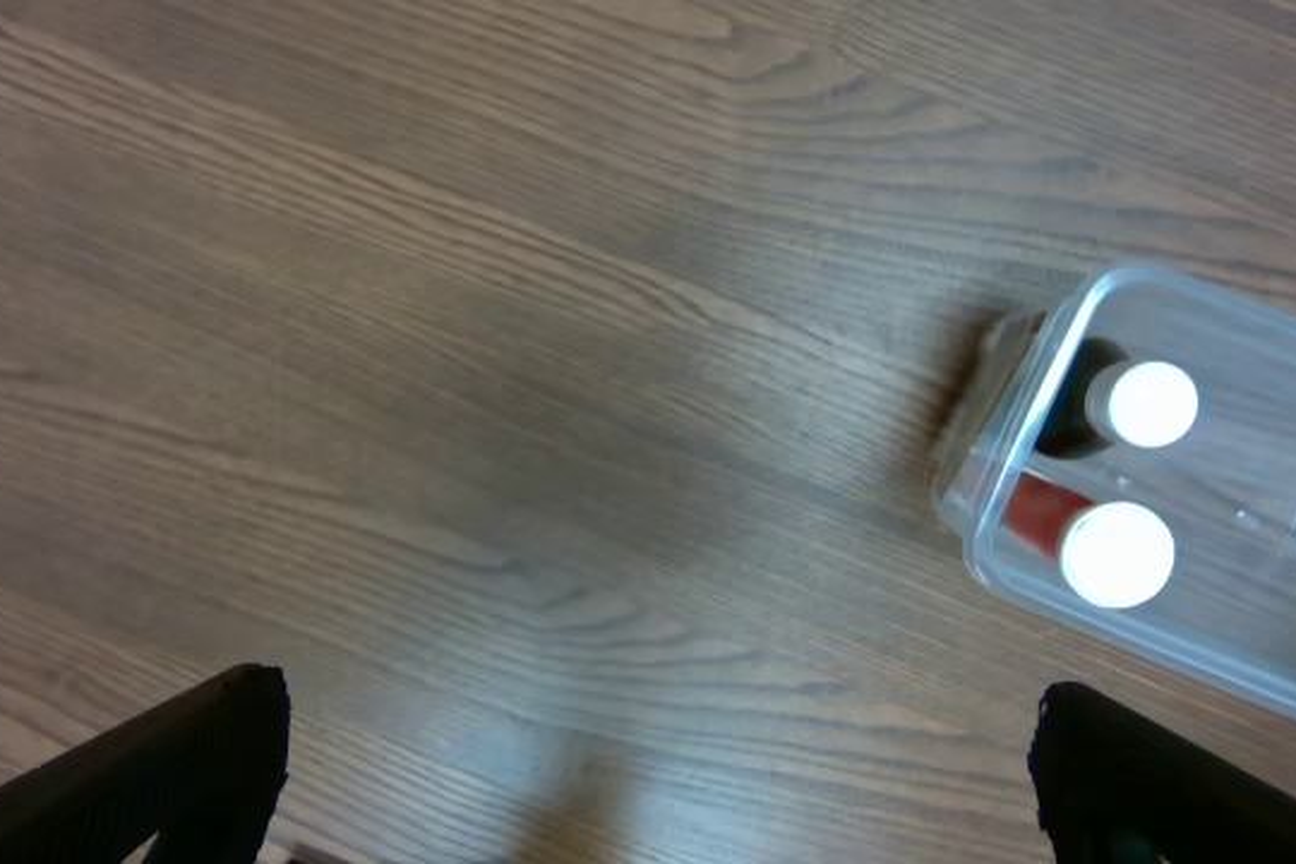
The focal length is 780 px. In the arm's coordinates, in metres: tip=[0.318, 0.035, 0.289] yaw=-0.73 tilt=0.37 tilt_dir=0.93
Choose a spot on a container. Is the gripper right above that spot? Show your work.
Container: pixel (1282, 615)
Where the gripper would land: (675, 451)
Offset right in the picture: about 0.304 m
Offset up in the picture: about -0.077 m
Picture right, in the arm's axes = (cos(yaw), sin(yaw)) = (cos(-0.73), sin(-0.73)) = (0.745, -0.667)
Picture up, in the arm's axes = (-sin(yaw), cos(yaw)) = (0.667, 0.745)
Move = offset right * picture right + offset up * picture up = 0.304 * (0.745, -0.667) + (-0.077) * (0.667, 0.745) = (0.175, -0.260) m
Target = tip + move = (0.318, 0.035) + (0.175, -0.260) = (0.493, -0.225) m
Length of the move = sqrt(0.175^2 + (-0.260)^2) = 0.313 m
Lined up (within 0.02 m)? 0.313 >= 0.02, so no
